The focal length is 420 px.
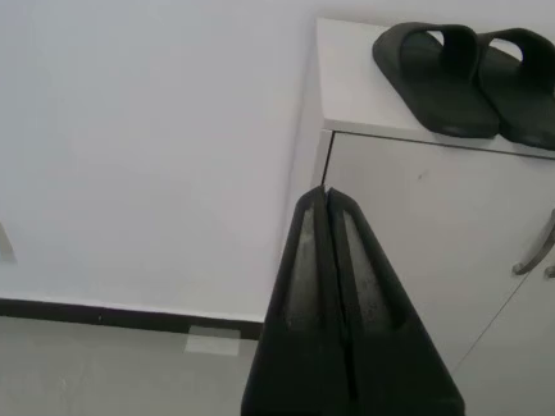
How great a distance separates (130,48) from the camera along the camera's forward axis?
23.00 inches

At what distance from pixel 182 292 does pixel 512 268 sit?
2.217 ft

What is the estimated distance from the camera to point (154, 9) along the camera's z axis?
1.819 feet

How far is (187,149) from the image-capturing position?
68.0 cm

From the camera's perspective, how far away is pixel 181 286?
0.90m

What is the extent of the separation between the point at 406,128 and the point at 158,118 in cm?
43.5

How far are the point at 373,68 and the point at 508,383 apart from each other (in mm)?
505

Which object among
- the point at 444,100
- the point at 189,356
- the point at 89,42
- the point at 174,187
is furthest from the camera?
the point at 189,356

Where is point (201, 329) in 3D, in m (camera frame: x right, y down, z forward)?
(-0.180, 0.289, 0.988)

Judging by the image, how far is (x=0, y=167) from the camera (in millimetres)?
715

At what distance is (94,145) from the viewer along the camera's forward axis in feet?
2.24

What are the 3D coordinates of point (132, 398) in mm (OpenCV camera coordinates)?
(-308, 406, 881)

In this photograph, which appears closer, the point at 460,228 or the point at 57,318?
the point at 460,228

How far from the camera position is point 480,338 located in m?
0.52

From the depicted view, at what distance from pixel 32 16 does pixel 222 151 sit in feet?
1.01

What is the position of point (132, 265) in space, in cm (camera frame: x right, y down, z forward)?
(-29.7, 11.9, 86.2)

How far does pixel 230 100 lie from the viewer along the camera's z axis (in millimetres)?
625

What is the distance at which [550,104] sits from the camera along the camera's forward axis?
367 millimetres

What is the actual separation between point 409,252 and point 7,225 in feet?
2.47

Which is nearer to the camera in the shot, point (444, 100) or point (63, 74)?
point (444, 100)

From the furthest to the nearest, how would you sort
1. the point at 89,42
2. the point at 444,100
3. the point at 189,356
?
the point at 189,356 > the point at 89,42 > the point at 444,100

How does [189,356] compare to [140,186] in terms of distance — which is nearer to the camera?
[140,186]

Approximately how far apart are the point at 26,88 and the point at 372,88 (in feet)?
1.71
